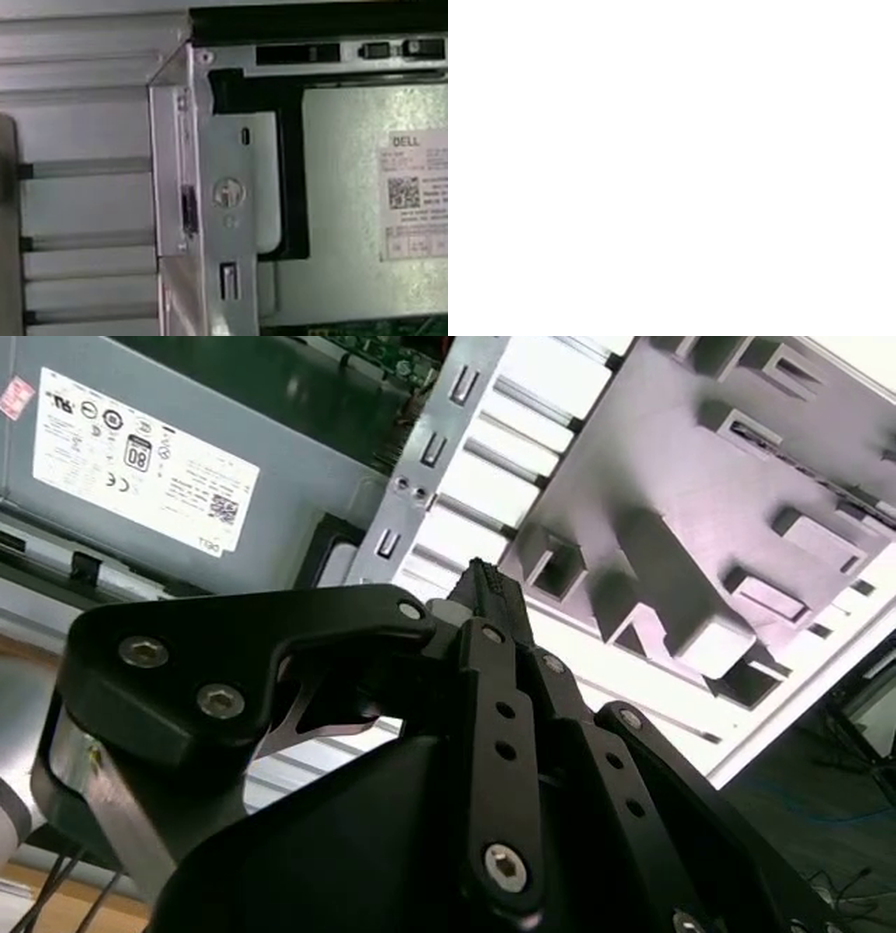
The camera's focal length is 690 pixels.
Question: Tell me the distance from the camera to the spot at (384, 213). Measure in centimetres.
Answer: 23.6 centimetres.

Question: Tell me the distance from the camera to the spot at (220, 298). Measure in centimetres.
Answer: 21.3 centimetres.

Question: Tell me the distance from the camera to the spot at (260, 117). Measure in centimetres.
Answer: 21.5 centimetres.

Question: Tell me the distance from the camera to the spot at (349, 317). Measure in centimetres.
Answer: 23.5 centimetres.

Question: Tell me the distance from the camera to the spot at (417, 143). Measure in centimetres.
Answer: 23.7 centimetres.

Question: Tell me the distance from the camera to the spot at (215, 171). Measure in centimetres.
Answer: 21.1 centimetres.

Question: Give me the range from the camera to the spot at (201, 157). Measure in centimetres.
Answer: 21.0 centimetres.

